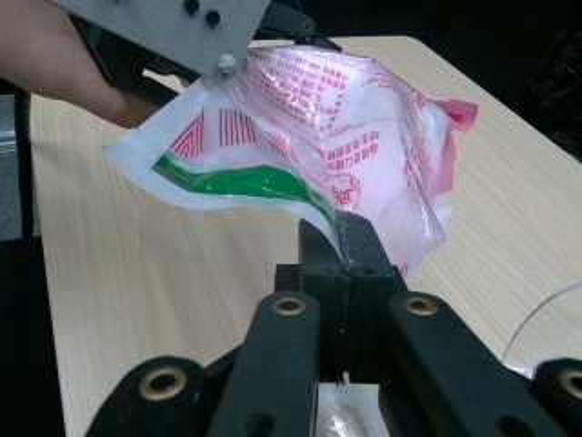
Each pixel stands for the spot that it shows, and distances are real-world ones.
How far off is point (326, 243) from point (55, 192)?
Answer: roughly 308 millimetres
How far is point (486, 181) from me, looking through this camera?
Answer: roughly 437 millimetres
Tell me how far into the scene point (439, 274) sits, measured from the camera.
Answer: roughly 334 millimetres
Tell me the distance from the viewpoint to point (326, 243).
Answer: roughly 98 millimetres
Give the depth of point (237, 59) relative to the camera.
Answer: roughly 126 millimetres
